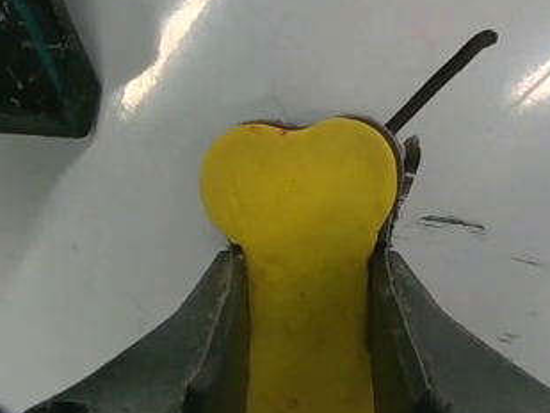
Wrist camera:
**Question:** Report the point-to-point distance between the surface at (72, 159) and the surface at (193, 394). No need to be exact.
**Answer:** 94 mm.

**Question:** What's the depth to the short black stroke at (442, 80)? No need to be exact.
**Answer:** 149 mm.

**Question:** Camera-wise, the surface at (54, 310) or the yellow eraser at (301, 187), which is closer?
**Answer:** The yellow eraser at (301, 187).

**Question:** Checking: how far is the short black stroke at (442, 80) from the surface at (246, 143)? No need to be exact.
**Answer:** 41 mm.

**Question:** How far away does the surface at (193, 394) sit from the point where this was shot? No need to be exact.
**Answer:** 82 mm.

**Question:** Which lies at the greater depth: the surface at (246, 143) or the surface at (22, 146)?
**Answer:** The surface at (22, 146).

